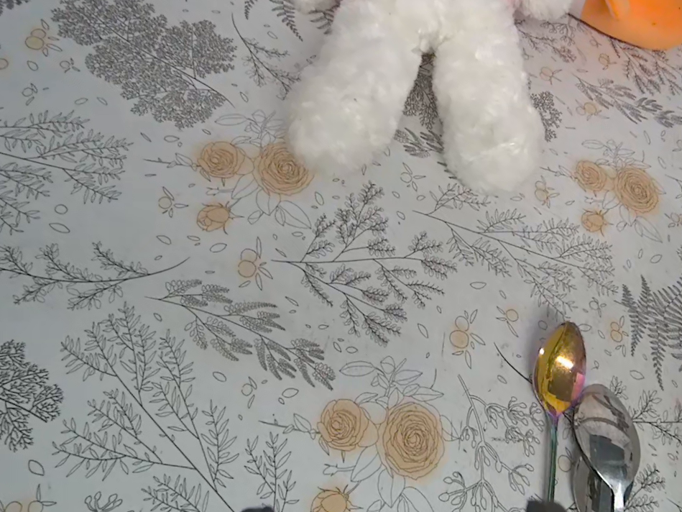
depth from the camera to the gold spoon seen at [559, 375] 29.4 cm
